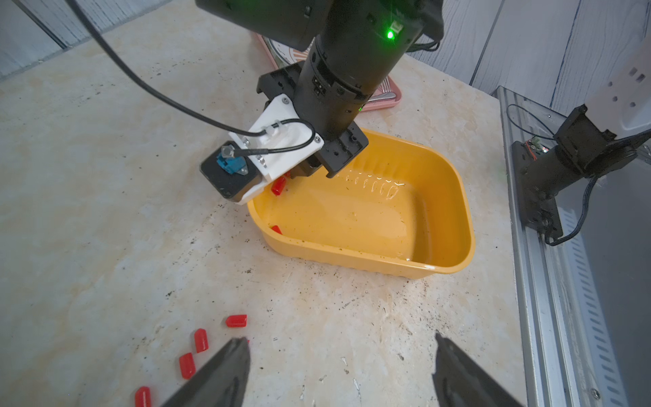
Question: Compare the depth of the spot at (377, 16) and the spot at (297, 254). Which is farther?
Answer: the spot at (297, 254)

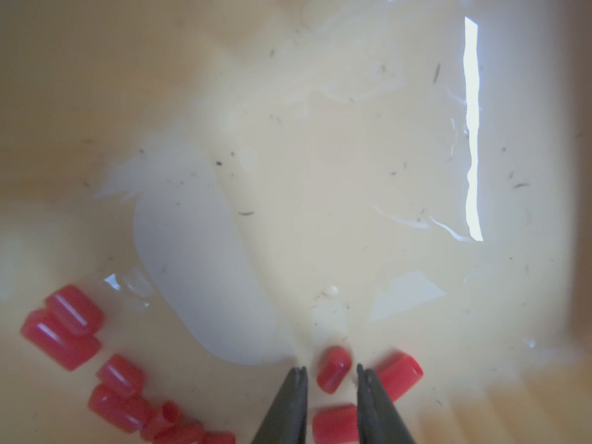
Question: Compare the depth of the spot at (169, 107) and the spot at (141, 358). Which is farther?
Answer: the spot at (141, 358)

